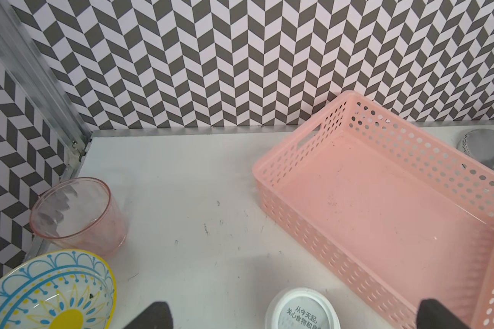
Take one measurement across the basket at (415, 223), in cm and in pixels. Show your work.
Actual size ≈ 25.8 cm
Edges: (371, 306), (461, 153)
Size in the image = √((461 - 371)² + (306 - 153)²) = 178 px
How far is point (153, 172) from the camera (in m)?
0.42
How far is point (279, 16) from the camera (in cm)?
38.2
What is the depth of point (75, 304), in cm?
28.2
